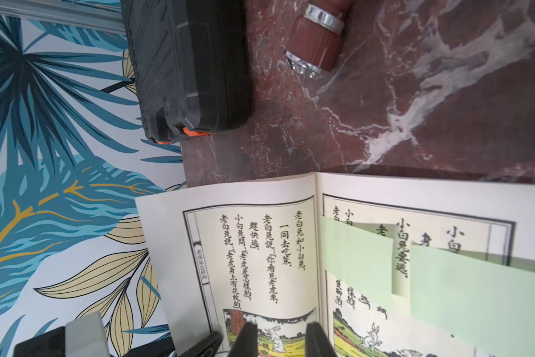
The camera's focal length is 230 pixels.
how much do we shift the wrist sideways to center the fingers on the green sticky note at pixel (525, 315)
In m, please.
Right by 0.126 m.

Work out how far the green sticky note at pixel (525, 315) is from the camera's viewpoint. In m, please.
0.119 m.

